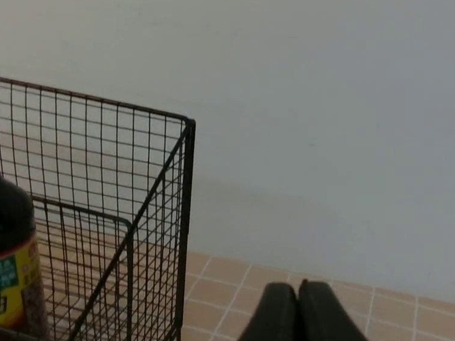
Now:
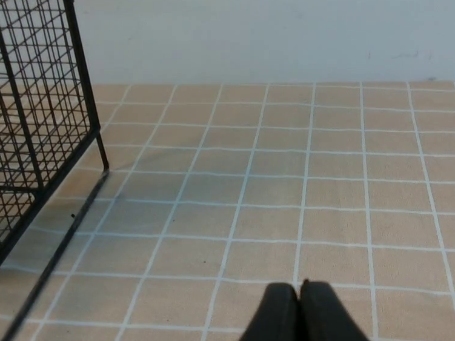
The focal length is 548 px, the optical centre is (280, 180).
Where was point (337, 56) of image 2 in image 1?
[399, 270]
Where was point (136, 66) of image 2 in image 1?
[219, 242]
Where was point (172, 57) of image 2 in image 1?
[252, 241]
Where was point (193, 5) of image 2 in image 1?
[279, 206]
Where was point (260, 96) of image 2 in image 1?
hidden
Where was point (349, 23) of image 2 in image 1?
[414, 247]
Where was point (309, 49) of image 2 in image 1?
[374, 260]
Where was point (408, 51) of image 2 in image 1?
out of view
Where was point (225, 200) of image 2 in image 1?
out of view
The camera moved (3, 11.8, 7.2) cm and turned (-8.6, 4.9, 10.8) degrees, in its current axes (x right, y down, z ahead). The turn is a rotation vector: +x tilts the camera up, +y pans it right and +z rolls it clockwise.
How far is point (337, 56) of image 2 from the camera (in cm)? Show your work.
In image 1: (399, 270)
Lens distortion: small
With the camera's turn undone = (399, 270) rotated by (8.6, -4.9, -10.8) degrees = (357, 168)
Disparity in y = 168 - 56 = 112 px
Pixels from centre = 168 - 180 = -12 px
Depth = (focal length · move down - pixels from centre · move ahead) / disparity = (548 · 11.8 - (-12) · 7.2) / 112 = (6466.4 - (-86.4)) / 112 = 6552.8 / 112 = 58.5 cm
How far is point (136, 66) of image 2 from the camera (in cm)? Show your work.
In image 1: (219, 242)
Lens distortion: small
With the camera's turn undone = (219, 242) rotated by (8.6, -4.9, -10.8) degrees = (177, 175)
Disparity in y = 175 - 66 = 109 px
Pixels from centre = 175 - 180 = -5 px
Depth = (focal length · move down - pixels from centre · move ahead) / disparity = (548 · 11.8 - (-5) · 7.2) / 109 = (6466.4 - (-36)) / 109 = 6502.4 / 109 = 59.7 cm
